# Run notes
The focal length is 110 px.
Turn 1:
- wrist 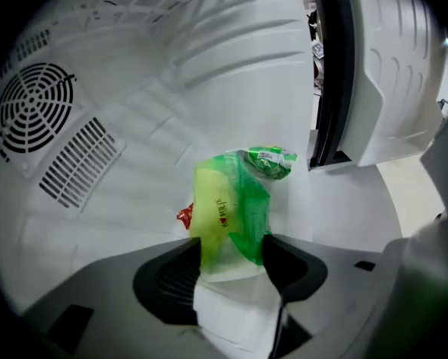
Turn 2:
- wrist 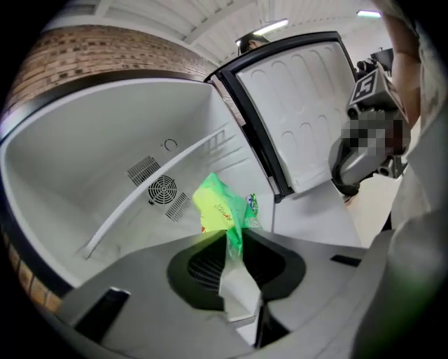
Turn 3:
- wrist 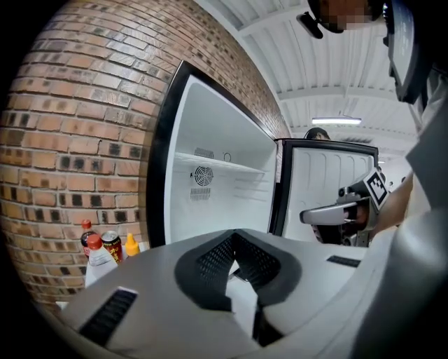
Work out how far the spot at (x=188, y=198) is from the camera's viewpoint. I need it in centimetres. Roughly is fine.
about 35 cm
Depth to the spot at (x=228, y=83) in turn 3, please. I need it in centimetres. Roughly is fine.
about 62 cm
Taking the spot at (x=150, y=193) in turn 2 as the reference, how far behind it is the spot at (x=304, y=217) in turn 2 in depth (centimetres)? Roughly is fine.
about 5 cm
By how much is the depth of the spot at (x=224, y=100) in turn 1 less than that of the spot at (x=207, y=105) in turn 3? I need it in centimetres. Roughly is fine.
3 cm
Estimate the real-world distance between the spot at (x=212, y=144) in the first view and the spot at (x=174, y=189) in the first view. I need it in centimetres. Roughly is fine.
about 11 cm
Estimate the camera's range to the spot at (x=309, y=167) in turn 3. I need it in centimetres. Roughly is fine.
about 33 cm
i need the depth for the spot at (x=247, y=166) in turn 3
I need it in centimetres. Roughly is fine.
about 46 cm
